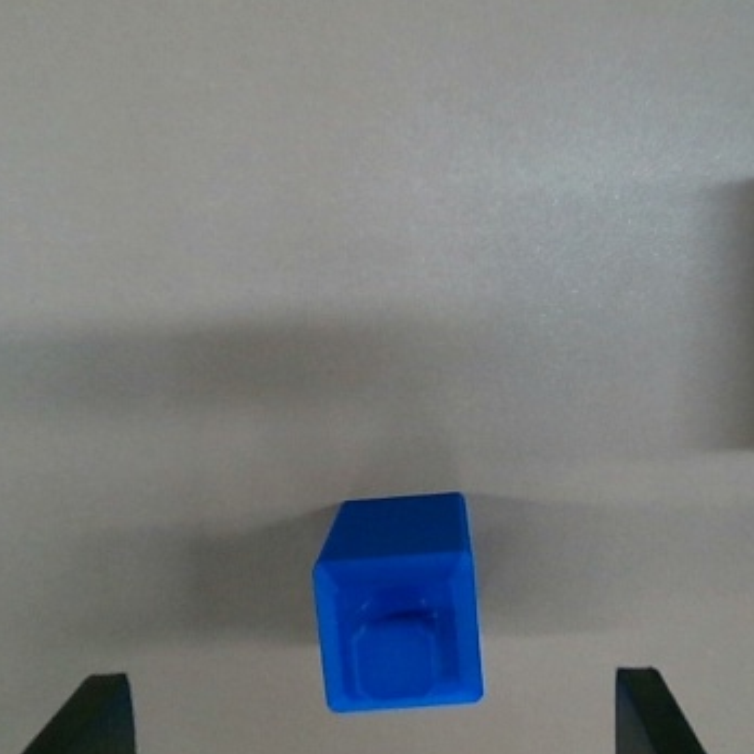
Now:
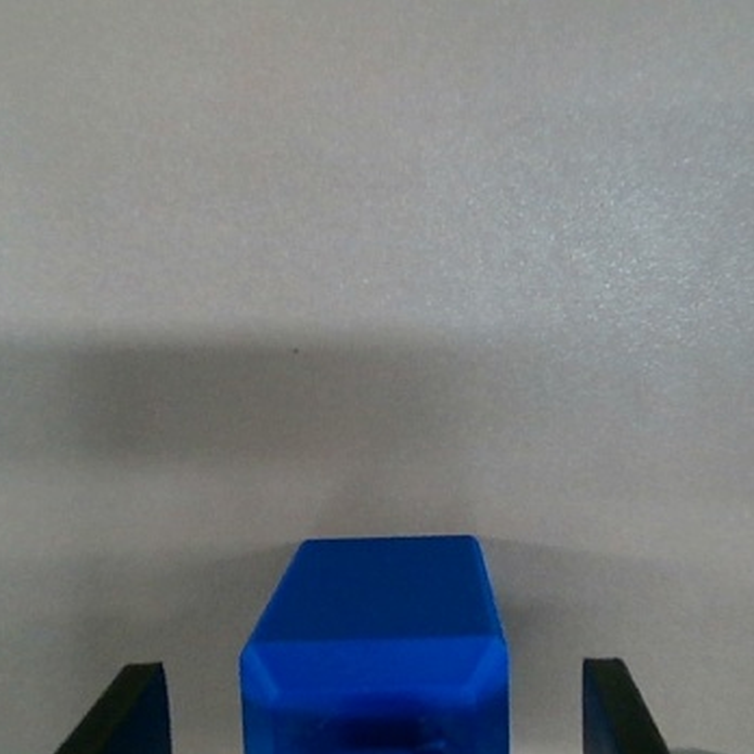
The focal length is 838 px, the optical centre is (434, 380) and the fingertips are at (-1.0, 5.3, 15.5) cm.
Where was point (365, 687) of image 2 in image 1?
[389, 583]
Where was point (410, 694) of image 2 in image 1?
[416, 585]
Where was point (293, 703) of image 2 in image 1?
[347, 595]
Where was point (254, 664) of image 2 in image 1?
[321, 574]
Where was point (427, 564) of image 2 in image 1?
[429, 511]
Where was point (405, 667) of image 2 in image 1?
[412, 570]
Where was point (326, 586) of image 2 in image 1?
[363, 527]
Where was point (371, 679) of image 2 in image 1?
[392, 578]
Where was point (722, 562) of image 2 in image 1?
[631, 503]
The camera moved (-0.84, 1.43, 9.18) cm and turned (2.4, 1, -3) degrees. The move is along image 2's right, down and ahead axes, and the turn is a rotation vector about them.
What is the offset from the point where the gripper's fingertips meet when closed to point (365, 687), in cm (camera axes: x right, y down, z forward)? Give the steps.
Match in image 1: (389, 583)
Lens distortion: small
With the camera's turn undone = (389, 583) rotated by (-2.4, -1, 3) degrees = (362, 618)
Shift in y = 618 - 687 = -69 px
Pixels from centre = 618 - 380 = 238 px
Depth = (focal length · move down - pixels from centre · move ahead) / shift = (838 · 1.43 - 238 · 9.18) / (-69) = (1198.34 - 2184.84) / (-69) = -986.5 / (-69) = 14.3 cm
Right of the camera = (x - centre x) · depth / focal length = (365 - 434) · 14.3 / 838 = -1.2 cm
Down from the camera = (y - centre y) · depth / focal length = (687 - 380) · 14.3 / 838 = 5.2 cm
From the fingertips = (right, down, depth) - fingertips = (-1.2, 5.2, 14.3) - (-1.0, 5.3, 15.5) = (-0.2, -0.1, -1.2) cm
Would closing now pinch that exact spot? yes
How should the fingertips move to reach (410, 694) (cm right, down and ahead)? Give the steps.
Match in image 1: (416, 585)
Lens distortion: small
With the camera's turn undone = (416, 585) rotated by (-2.4, -1, 3) degrees = (389, 621)
Shift in y = 621 - 694 = -73 px
Pixels from centre = 621 - 380 = 241 px
Depth = (focal length · move down - pixels from centre · move ahead) / shift = (838 · 1.43 - 241 · 9.18) / (-73) = (1198.34 - 2212.38) / (-73) = -1014.04 / (-73) = 13.9 cm
Right of the camera = (x - centre x) · depth / focal length = (410 - 434) · 13.9 / 838 = -0.4 cm
Down from the camera = (y - centre y) · depth / focal length = (694 - 380) · 13.9 / 838 = 5.2 cm
From the fingertips = (right, down, depth) - fingertips = (-0.4, 5.2, 13.9) - (-1.0, 5.3, 15.5) = (0.6, -0.1, -1.6) cm
Would closing now pinch that exact spot? yes
